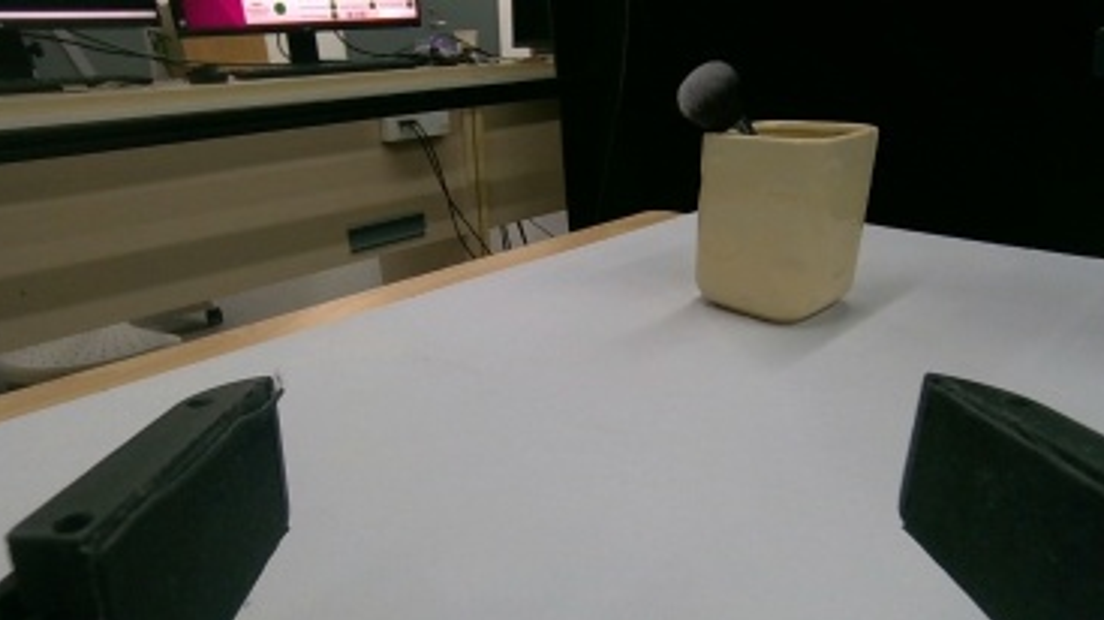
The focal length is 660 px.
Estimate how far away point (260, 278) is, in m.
1.443
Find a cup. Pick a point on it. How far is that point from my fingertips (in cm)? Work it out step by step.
Where the fingertips would meet: at (577, 404), depth ~ 11.4 cm
Cup: at (783, 194), depth ~ 36.5 cm
Ahead = object depth - fingertip depth = 36.5 - 11.4 = 25.1 cm
Right of the fingertips ~ 13.7 cm
Down from the fingertips ~ -10.1 cm
Total distance = sqrt(ahead**2 + right**2 + down**2) = sqrt(25.1**2 + 13.7**2 + (-10.1)**2) = 30.3 cm
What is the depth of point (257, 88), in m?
1.246
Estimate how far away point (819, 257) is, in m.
0.378
